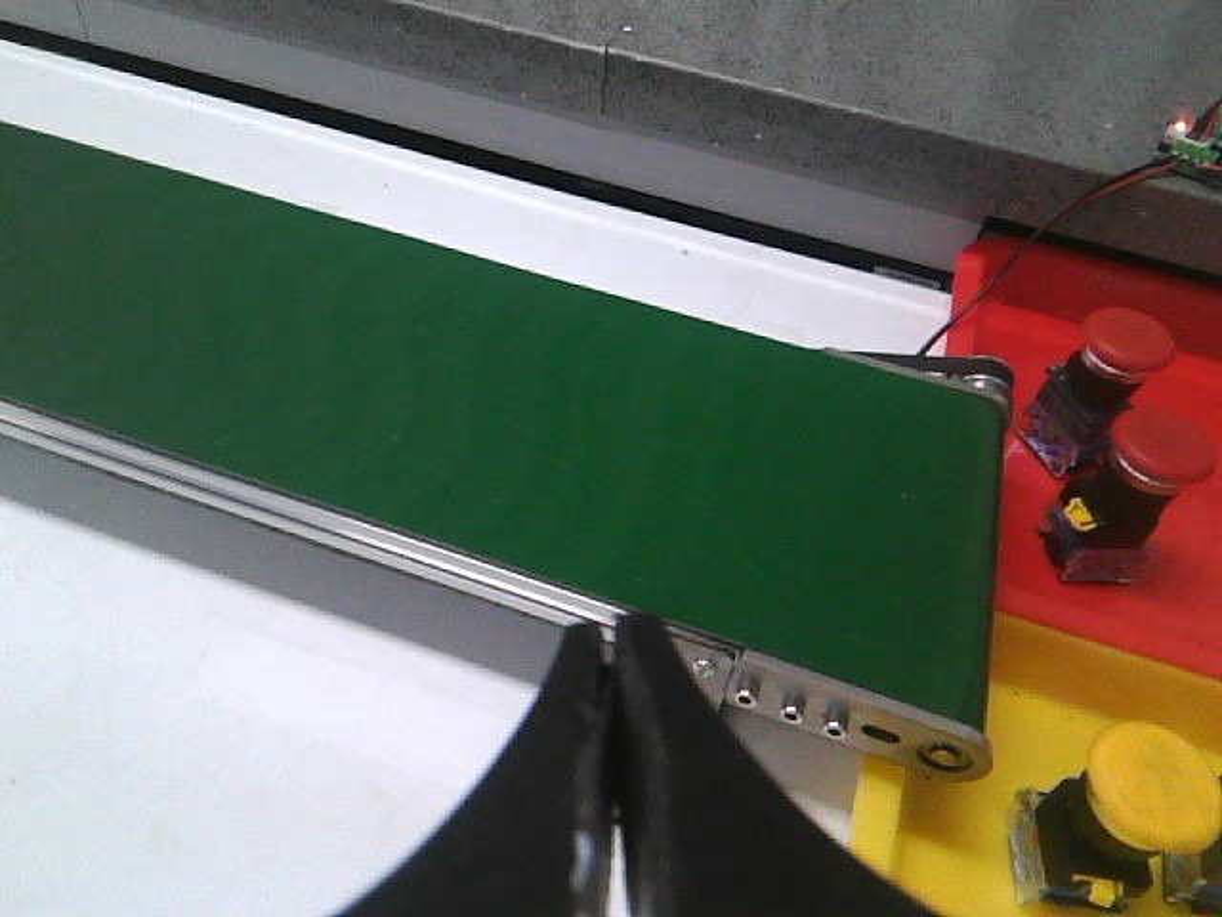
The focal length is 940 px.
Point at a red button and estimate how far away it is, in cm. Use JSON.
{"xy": [1127, 339], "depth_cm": 40.8}
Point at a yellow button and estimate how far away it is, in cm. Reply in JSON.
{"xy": [1152, 788], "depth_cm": 27.3}
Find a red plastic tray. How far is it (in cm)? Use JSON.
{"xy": [1165, 616], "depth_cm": 40.5}
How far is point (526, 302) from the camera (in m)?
0.402
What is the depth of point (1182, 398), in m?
0.499
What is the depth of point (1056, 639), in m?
0.361
